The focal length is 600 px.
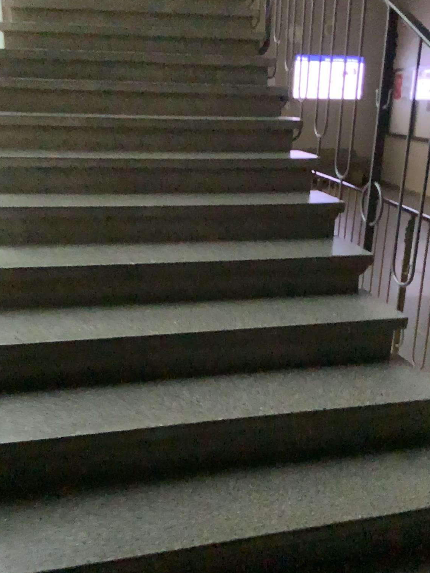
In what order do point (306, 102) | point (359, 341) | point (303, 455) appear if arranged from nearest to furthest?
point (303, 455)
point (359, 341)
point (306, 102)

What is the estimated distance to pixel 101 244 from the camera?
7.86 ft

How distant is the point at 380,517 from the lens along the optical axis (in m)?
1.63

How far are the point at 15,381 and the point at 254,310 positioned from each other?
839mm

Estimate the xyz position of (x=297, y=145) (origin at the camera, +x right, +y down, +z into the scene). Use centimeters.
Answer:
(41, -71, 301)

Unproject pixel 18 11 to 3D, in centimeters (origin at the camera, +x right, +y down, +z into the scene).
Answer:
(-122, -171, 372)

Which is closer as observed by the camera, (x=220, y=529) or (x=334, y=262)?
(x=220, y=529)

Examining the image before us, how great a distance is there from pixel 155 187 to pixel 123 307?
74cm

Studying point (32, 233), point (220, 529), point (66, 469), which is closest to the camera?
point (220, 529)

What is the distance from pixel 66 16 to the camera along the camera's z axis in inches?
147

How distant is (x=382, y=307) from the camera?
2.27m

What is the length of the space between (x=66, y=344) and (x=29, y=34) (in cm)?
238

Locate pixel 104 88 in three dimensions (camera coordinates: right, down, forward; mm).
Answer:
(-590, -1054, 3194)

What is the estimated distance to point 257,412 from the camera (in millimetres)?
1813

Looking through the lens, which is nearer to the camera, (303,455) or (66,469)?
(66,469)

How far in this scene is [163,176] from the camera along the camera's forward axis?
275 cm

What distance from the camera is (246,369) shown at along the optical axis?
2081 millimetres

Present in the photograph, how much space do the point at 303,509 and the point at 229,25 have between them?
3.16 m

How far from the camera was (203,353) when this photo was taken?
204cm

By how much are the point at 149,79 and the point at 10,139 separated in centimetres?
89

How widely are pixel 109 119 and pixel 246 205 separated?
915 mm

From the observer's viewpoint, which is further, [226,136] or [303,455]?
[226,136]

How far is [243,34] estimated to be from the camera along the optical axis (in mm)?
3737
